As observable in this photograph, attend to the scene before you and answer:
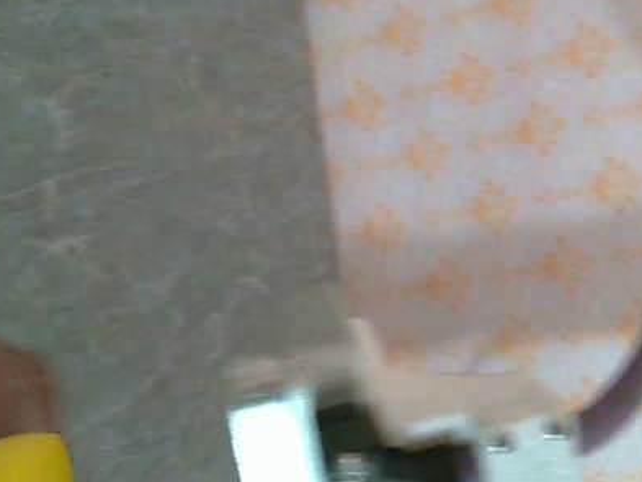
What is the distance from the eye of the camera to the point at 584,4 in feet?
2.040

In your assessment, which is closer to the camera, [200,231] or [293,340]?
[293,340]

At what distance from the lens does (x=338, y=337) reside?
0.373 ft

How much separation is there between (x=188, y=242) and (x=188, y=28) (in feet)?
0.536

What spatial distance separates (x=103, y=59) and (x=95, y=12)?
0.093ft

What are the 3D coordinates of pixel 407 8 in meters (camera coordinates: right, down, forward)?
(0.096, -0.257, 0.698)

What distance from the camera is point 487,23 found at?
0.662 meters

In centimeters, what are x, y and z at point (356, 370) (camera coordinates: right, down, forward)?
(0.6, 2.1, 10.8)

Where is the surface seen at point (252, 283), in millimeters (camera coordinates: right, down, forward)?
(-51, 32, 499)

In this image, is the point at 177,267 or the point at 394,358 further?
the point at 394,358

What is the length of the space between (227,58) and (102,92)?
0.529ft

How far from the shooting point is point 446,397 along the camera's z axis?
0.343 ft

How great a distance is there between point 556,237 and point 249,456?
57.9 cm

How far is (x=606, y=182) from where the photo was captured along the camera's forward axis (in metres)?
0.609

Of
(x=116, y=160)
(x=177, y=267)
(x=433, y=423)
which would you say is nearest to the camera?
(x=433, y=423)

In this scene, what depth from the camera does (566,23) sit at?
628 mm

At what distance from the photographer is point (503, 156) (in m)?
0.652

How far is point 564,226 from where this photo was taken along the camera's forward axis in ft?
2.051

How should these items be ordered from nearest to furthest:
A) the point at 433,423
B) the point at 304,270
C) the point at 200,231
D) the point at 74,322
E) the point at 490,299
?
the point at 433,423 → the point at 74,322 → the point at 200,231 → the point at 304,270 → the point at 490,299

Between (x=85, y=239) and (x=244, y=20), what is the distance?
0.290 m

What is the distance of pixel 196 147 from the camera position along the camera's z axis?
0.462 meters

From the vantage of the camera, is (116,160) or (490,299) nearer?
(116,160)

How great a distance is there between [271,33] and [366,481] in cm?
56.5
